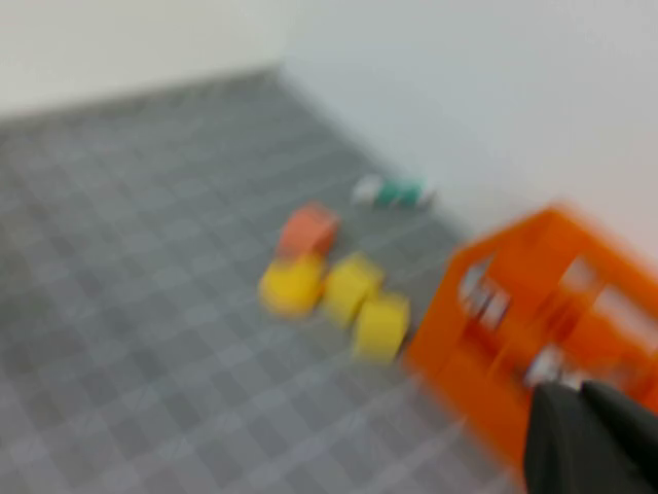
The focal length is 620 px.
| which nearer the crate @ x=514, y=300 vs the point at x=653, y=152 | the point at x=653, y=152 |
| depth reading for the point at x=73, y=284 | 20.0 in |
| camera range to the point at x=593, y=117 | 20.6 in |
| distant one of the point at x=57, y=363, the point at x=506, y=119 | the point at x=506, y=119 |
